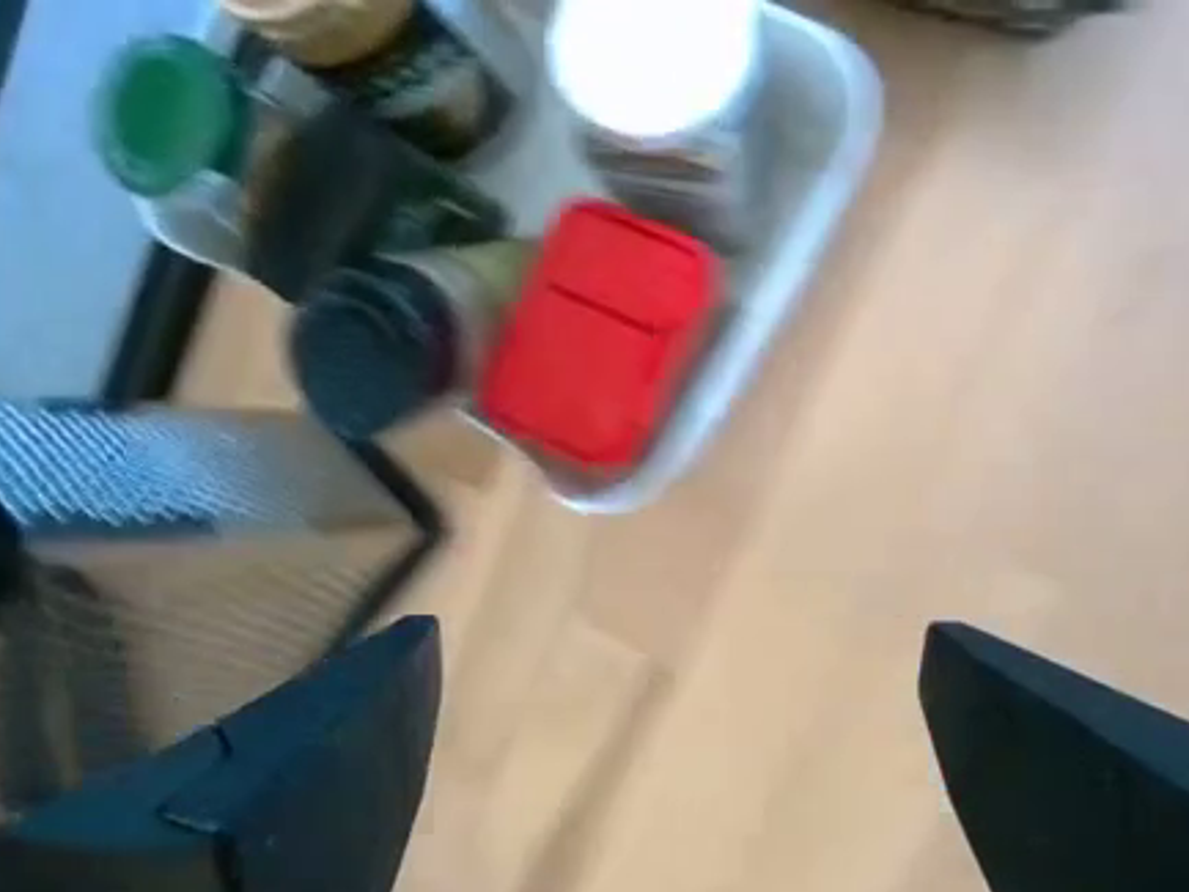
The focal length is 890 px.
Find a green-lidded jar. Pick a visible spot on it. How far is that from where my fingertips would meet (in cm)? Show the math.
Where the fingertips would meet: pixel (678, 657), depth ≈ 11.0 cm
Green-lidded jar: pixel (160, 111), depth ≈ 24.0 cm
Forward = object depth − fingertip depth = 24.0 − 11.0 = 13.0 cm
Right of the fingertips ≈ -12.9 cm
Down from the fingertips ≈ -12.6 cm
Total distance = √(forward² + right² + down²) = √(13.0² + (-12.9)² + (-12.6)²) = 22.2 cm
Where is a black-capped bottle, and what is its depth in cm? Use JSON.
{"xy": [363, 349], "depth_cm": 22.9}
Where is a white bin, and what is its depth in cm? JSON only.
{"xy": [767, 262], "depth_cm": 23.8}
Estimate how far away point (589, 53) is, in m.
0.204
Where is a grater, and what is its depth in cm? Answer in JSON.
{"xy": [122, 470], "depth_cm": 20.9}
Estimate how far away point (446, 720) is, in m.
0.339
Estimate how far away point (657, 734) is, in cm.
31.7
